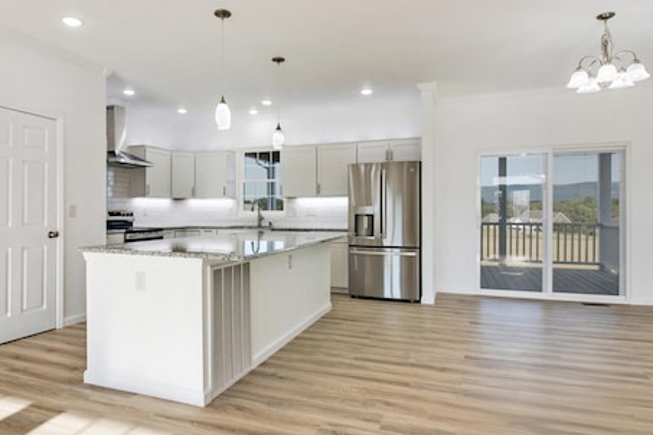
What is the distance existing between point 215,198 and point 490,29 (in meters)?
4.93

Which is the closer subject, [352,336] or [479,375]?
[479,375]

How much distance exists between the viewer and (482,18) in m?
3.64

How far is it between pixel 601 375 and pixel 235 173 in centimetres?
563

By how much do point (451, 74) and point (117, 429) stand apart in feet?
15.7

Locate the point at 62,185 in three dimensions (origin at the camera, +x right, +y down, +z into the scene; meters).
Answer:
(-2.63, -0.32, 4.09)

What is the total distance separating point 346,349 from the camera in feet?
12.4

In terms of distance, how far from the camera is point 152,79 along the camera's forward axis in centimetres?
505

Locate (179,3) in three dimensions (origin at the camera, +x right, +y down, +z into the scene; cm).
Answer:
(-112, -162, 318)

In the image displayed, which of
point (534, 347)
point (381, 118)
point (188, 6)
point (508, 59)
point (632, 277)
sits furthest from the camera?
point (381, 118)

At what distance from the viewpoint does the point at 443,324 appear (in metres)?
4.64

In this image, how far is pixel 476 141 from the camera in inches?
245

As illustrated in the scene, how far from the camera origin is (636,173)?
225 inches

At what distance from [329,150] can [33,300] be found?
4.28m

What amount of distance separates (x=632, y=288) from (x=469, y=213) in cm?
212

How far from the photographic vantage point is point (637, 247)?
18.8ft

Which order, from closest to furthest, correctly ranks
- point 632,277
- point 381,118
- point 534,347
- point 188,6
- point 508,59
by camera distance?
point 188,6, point 534,347, point 508,59, point 632,277, point 381,118

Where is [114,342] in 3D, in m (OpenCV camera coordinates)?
(-1.44, 0.84, 2.82)

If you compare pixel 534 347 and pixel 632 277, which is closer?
pixel 534 347

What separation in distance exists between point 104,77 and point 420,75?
3.61m

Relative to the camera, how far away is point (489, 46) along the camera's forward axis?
430 cm

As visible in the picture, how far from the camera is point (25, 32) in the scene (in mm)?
3558
